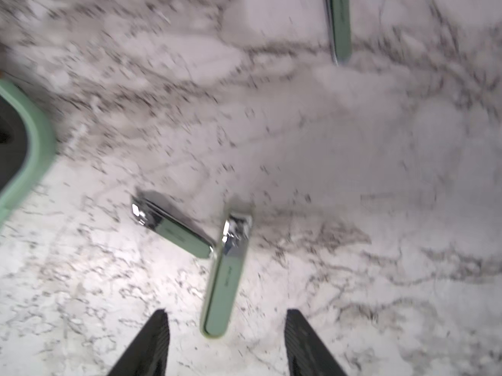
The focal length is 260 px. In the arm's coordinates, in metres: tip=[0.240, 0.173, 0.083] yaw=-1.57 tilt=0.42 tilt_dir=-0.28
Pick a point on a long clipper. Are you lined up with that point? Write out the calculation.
Long clipper: pixel (225, 277)
Where the gripper would land: (216, 258)
Gap right in the image ≈ 0.005 m
Gap up in the image ≈ -0.013 m
Image right, in the arm's axes = (cos(yaw), sin(yaw)) = (cos(-1.57), sin(-1.57)) = (0.001, -1.000)
Image up, in the arm's axes = (-sin(yaw), cos(yaw)) = (1.000, 0.001)
Move = gap right * image right + gap up * image up = 0.005 * (0.001, -1.000) + (-0.013) * (1.000, 0.001) = (-0.013, -0.005) m
New position = tip + move = (0.240, 0.173) + (-0.013, -0.005) = (0.227, 0.168) m
Length of the move = sqrt((-0.013)^2 + (-0.005)^2) = 0.014 m
Lined up (within 0.02 m)? 0.014 < 0.02, so yes
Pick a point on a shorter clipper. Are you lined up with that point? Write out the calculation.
Shorter clipper: pixel (173, 226)
Where the gripper would land: (216, 258)
Gap right in the image ≈ -0.028 m
Gap up in the image ≈ 0.022 m
Image right, in the arm's axes = (cos(yaw), sin(yaw)) = (cos(-1.57), sin(-1.57)) = (0.001, -1.000)
Image up, in the arm's axes = (-sin(yaw), cos(yaw)) = (1.000, 0.001)
Move = gap right * image right + gap up * image up = -0.028 * (0.001, -1.000) + 0.022 * (1.000, 0.001) = (0.022, 0.028) m
New position = tip + move = (0.240, 0.173) + (0.022, 0.028) = (0.262, 0.201) m
Length of the move = sqrt(0.022^2 + 0.028^2) = 0.036 m
Lined up (within 0.02 m)? 0.036 >= 0.02, so no
